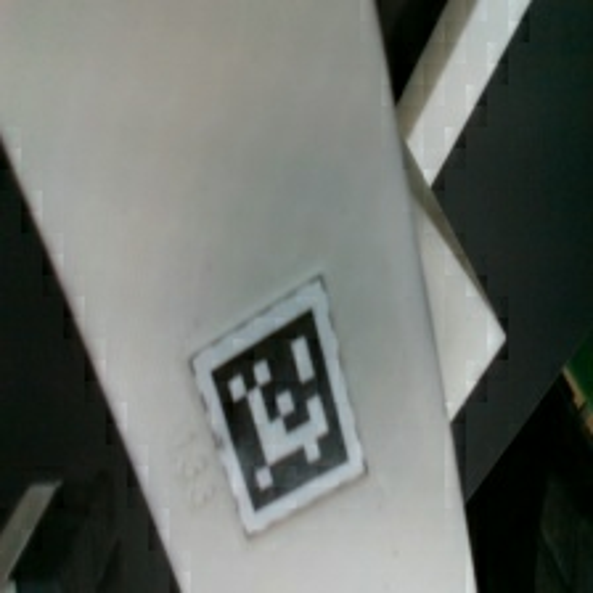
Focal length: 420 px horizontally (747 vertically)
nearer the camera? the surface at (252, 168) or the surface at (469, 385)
The surface at (252, 168)
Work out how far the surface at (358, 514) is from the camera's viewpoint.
Approx. 0.08 metres
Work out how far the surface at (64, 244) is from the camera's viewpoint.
Approx. 0.07 metres
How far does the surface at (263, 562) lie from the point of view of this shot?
Approx. 0.08 metres
